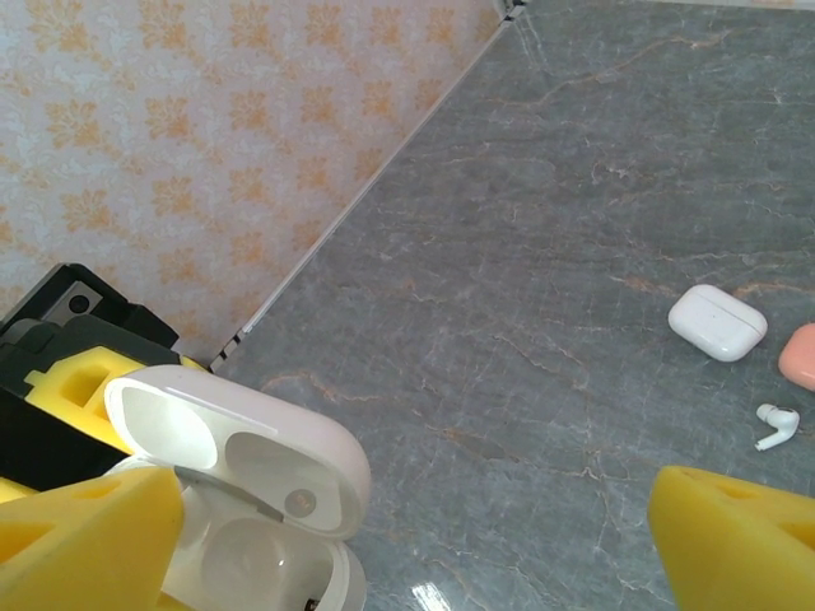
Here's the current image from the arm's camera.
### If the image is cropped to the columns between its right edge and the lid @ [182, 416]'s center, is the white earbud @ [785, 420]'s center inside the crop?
yes

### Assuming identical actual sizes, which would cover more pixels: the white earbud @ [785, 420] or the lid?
the lid

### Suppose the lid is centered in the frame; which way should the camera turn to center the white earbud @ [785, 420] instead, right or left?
right

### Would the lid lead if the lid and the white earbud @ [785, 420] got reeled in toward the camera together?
yes

